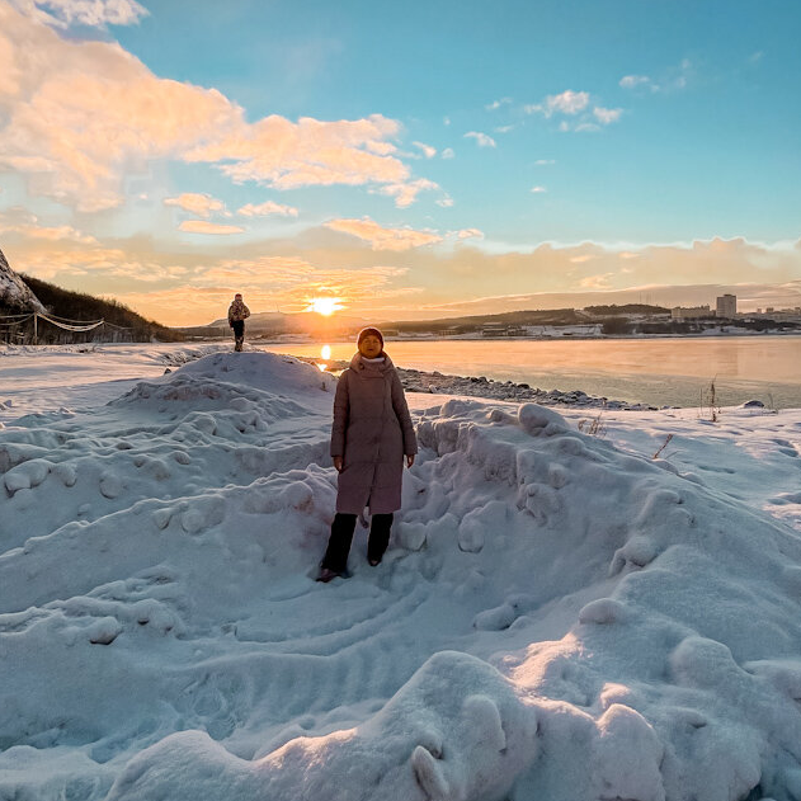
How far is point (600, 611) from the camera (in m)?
2.736
